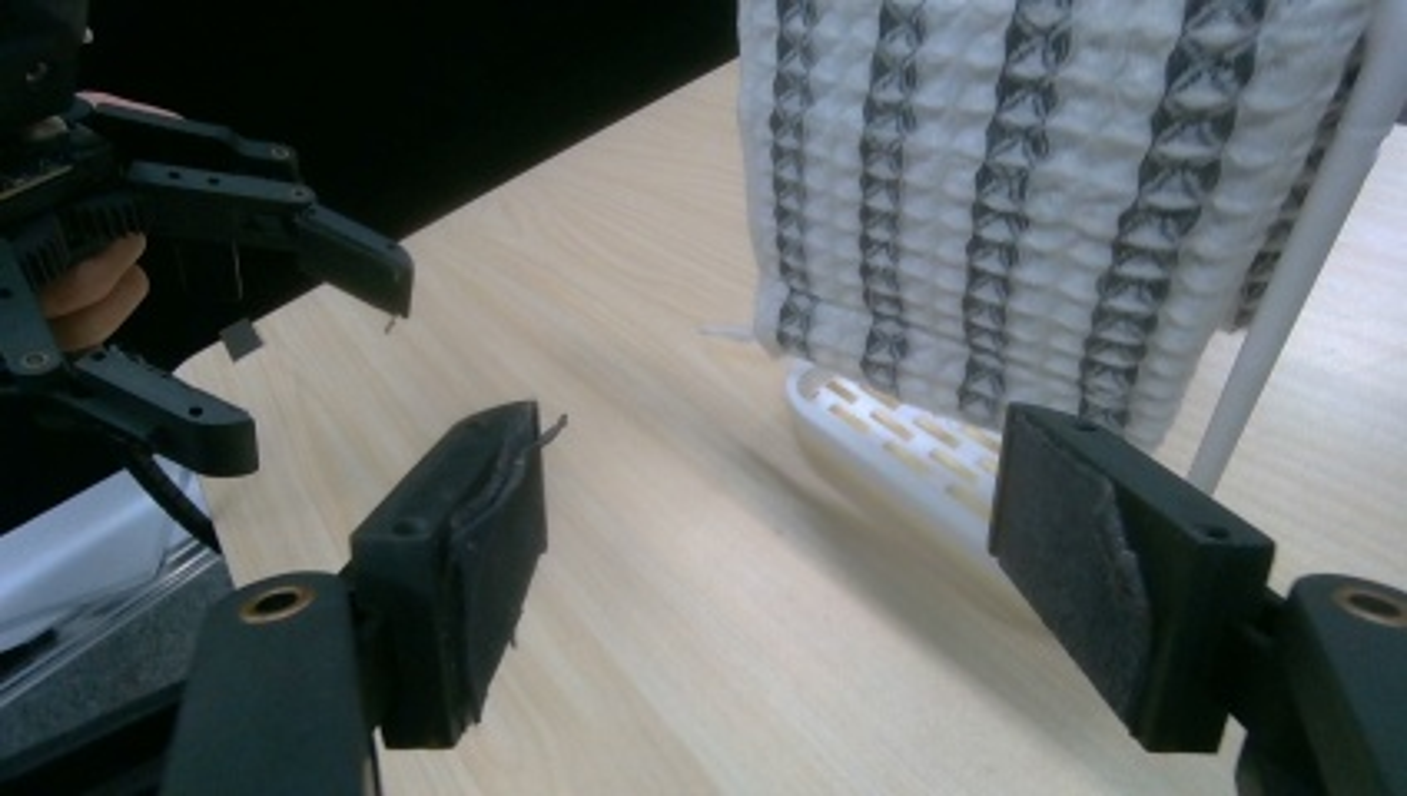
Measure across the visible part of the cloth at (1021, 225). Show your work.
True size ≈ 14.3 cm
Opposite edges: (751, 225), (1292, 225)
Size in pixels = 1292 - 751 = 541 px
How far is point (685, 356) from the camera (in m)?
0.37
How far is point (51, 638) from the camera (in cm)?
113.4
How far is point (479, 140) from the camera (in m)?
1.19
